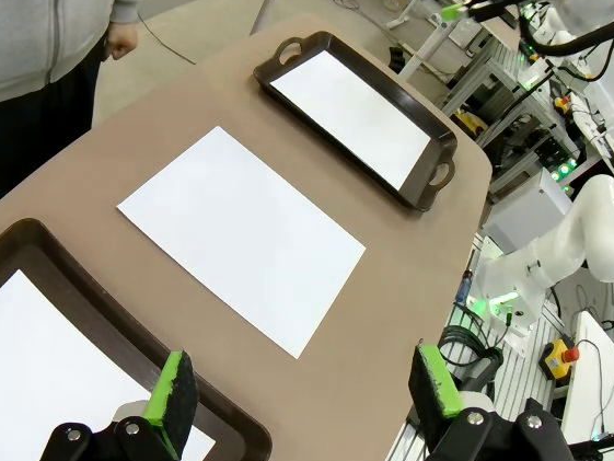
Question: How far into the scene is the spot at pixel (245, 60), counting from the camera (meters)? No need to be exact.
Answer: 0.69 meters.

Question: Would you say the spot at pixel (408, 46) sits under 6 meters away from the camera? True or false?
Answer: True.

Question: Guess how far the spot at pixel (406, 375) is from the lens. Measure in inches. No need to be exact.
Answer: 21 inches.

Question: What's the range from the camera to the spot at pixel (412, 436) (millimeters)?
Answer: 636 millimeters.

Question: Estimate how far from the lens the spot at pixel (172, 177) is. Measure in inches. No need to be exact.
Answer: 20 inches.

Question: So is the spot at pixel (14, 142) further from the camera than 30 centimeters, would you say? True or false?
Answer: True.

